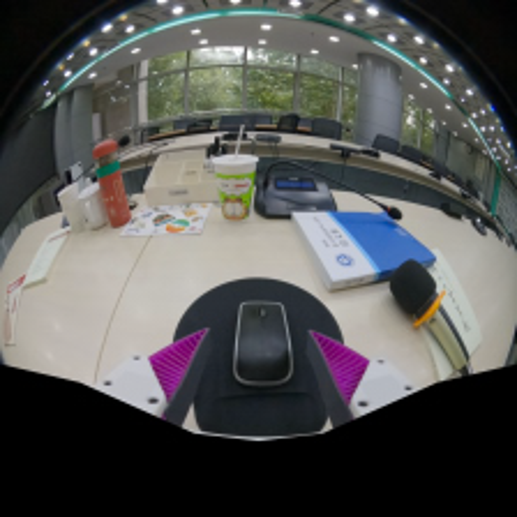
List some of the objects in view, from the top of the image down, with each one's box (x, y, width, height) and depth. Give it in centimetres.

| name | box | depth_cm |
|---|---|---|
| black chair | [277, 113, 23, 21] | 229.4 |
| black chair | [254, 113, 18, 12] | 359.1 |
| black chair | [312, 118, 30, 23] | 245.6 |
| black chair | [173, 118, 23, 11] | 326.8 |
| black chair | [187, 120, 25, 14] | 220.9 |
| black chair | [372, 134, 27, 21] | 245.5 |
| orange bottle | [92, 138, 40, 90] | 34.3 |
| black chair | [399, 145, 26, 19] | 286.7 |
| green and white cup | [212, 155, 46, 64] | 35.4 |
| black conference microphone | [263, 159, 139, 60] | 40.8 |
| sticker sheet | [120, 203, 92, 32] | 43.8 |
| blue and white book | [291, 212, 145, 79] | 33.5 |
| black mouse pad | [173, 279, 169, 157] | 16.2 |
| black computer mouse | [233, 300, 60, 88] | 18.9 |

